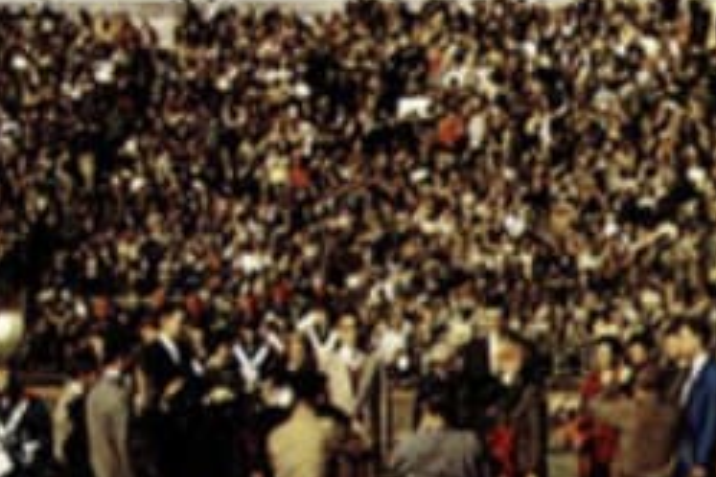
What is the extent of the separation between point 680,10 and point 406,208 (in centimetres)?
1094

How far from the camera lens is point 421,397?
16.6 m

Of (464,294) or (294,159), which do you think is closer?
(464,294)

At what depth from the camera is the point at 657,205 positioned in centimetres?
4214

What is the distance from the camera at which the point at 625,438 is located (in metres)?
17.4

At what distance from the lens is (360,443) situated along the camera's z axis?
17437 millimetres

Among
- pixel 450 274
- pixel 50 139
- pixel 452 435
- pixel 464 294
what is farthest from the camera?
pixel 50 139

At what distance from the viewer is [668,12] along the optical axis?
167 feet

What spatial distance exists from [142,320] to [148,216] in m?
21.6

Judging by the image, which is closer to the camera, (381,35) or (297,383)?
(297,383)

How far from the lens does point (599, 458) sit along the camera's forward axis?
17.9 m

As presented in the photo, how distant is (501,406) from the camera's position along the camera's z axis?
19.1m

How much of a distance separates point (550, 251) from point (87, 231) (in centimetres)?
806

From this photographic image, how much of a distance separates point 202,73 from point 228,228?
292 inches

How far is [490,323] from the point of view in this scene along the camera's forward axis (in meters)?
23.0

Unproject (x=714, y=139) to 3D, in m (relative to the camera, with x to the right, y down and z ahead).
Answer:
(6.05, -1.68, 44.30)

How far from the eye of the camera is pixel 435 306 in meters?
36.9

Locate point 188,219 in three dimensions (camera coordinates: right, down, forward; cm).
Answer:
(-284, -32, 4410)

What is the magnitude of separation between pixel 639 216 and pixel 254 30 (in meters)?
12.7

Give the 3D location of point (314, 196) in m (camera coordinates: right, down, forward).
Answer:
(-0.73, -0.71, 44.50)

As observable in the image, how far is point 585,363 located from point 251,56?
13865 millimetres

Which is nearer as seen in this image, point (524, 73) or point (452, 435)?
point (452, 435)

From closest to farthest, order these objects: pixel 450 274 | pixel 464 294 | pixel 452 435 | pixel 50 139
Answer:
pixel 452 435
pixel 464 294
pixel 450 274
pixel 50 139
